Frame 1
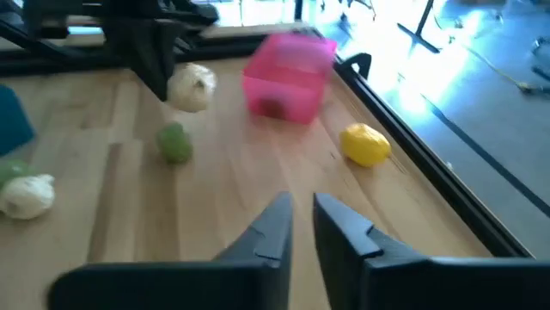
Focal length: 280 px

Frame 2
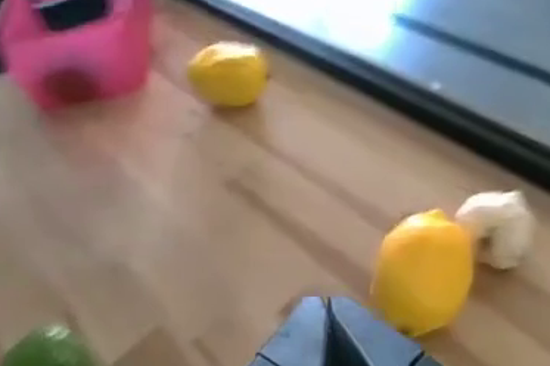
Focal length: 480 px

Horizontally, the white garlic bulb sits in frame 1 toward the left.
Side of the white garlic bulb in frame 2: right.
